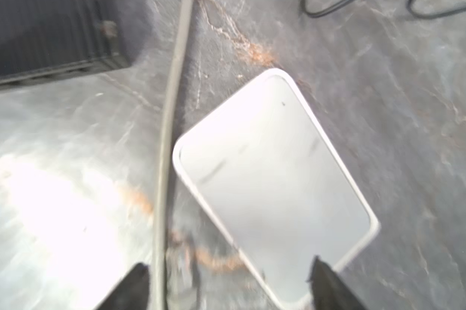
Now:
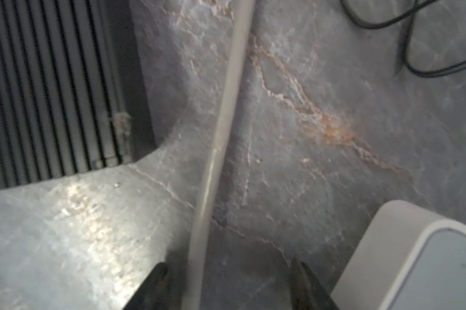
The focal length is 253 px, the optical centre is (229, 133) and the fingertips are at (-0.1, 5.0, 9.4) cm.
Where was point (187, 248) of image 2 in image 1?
[156, 141]
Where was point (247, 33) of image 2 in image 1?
out of view
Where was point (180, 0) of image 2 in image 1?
out of view
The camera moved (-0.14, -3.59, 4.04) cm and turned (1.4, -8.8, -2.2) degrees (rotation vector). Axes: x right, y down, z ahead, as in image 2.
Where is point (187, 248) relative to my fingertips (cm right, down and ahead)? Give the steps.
Match in image 1: (156, 141)
Lens distortion: small
Corrected for the turn = (156, 141) rotated by (-1.4, 8.8, 2.2) degrees = (196, 145)
Disparity in y = 145 - 248 = -103 px
Pixels from centre = 145 - 133 = 12 px
Depth = (focal length × move down - pixels from centre × move ahead) / disparity = (253 × (-3.59) - 12 × 4.04) / (-103) = (-908.27 - 48.48) / (-103) = -956.75 / (-103) = 9.3 cm
Right of the camera ≈ -1.6 cm
Down from the camera ≈ 4.0 cm
Offset = (right, down, depth) - fingertips = (-1.6, 4.0, 9.3) - (-0.1, 5.0, 9.4) = (-1.5, -1.0, -0.1) cm
Between the fingers? maybe
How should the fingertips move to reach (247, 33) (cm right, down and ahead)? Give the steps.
Match in image 1: out of view, so can't triangulate
Depth by eye ≈ 9.2 cm
Right of the camera ≈ 0.6 cm
Down from the camera ≈ -3.4 cm
Offset = (right, down, depth) - fingertips = (0.6, -3.4, 9.2) - (-0.1, 5.0, 9.4) = (0.7, -8.4, -0.2) cm
Between the fingers? no
